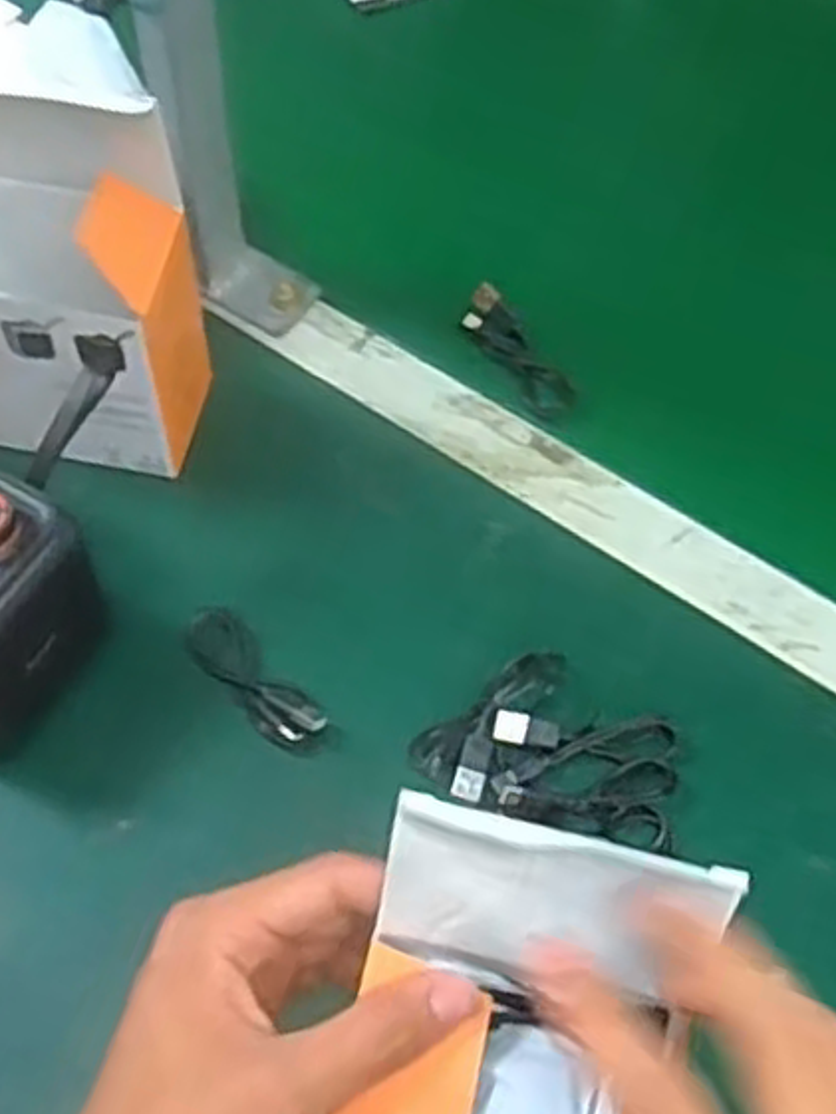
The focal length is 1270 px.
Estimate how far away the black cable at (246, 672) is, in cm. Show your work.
Opposite edges: (197, 616), (317, 749)
Physical span ≈ 7.6 cm
Span in the image = √((317 − 197)² + (749 − 616)²) = 179 px
Distance = focal length × physical span ÷ span in the image = 1270 × 7.6 ÷ 179 = 53.9 cm
